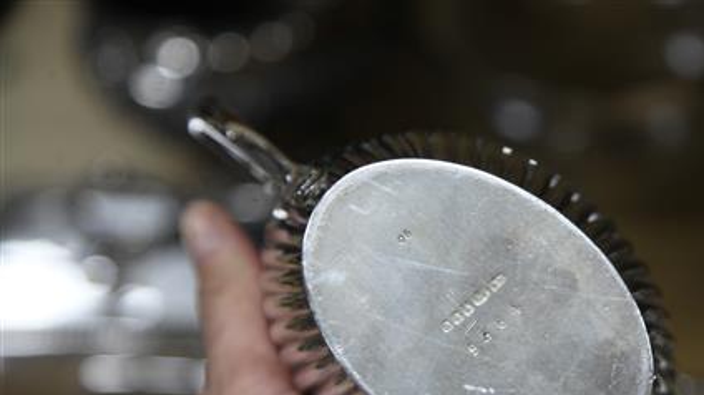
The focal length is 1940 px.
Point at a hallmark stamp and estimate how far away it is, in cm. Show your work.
Position in the image: (474, 302)
Opposite edges: (442, 331), (505, 276)
Size in the image = √((505 - 442)² + (331 - 276)²) = 84 px
Real size ≈ 2.0 cm
Distance from the camera = focal length × real size / size in the image = 1940 × 2.0 / 84 = 46.2 cm
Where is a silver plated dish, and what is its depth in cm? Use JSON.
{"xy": [477, 334], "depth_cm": 46.4}
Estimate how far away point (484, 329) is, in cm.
46.4
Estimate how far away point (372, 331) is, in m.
0.463
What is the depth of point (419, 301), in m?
0.465
